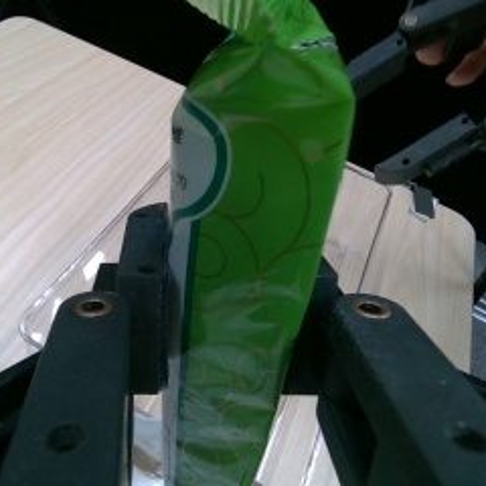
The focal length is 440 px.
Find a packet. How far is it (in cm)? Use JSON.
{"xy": [262, 116], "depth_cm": 5.8}
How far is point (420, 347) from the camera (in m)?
0.07
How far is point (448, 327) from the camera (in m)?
0.37
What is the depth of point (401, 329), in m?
0.07
